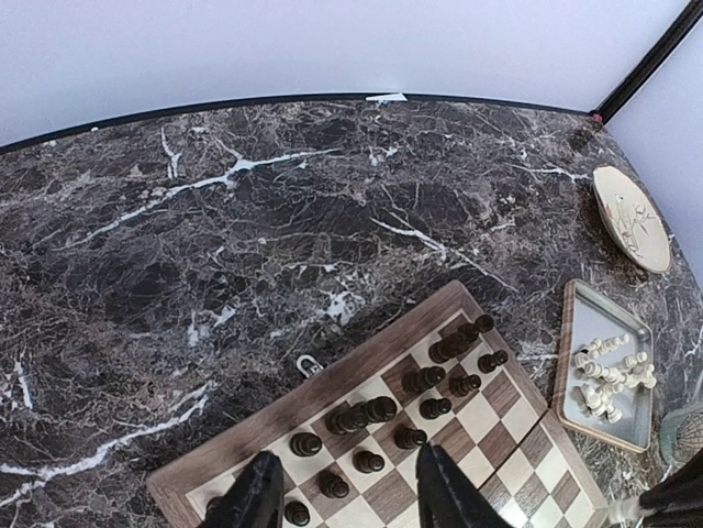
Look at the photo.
Q: How far apart are the spot at pixel 287,427 and the spot at pixel 170,429 in real space, point to point? Reply in plain English.
A: About 85 mm apart.
Q: How far apart are the spot at pixel 416,29 and the spot at pixel 339,249 in real space, point to point? Reply in plain English.
A: About 293 mm apart.
Q: How far apart are the spot at pixel 512,444 and the spot at pixel 620,387 in real space, point to point? Reply in plain English.
A: About 167 mm apart.
Q: please estimate depth for the spot at pixel 390,261
Reply in plain English.
A: 336 mm.
Q: What's the extra depth of the spot at pixel 416,29 beyond the spot at pixel 287,427? Reply in plain English.
A: 161 mm behind.
Q: Okay, the spot at pixel 620,387 versus the spot at pixel 170,429: which one's closer to the camera? Reply in plain English.
A: Going with the spot at pixel 170,429.
Q: Estimate the camera's range to the spot at pixel 339,249. Reply in plain English.
A: The depth is 328 mm.
Q: camera to the spot at pixel 512,444 distance pls
Reply in plain English.
A: It's roughly 258 mm from the lens.
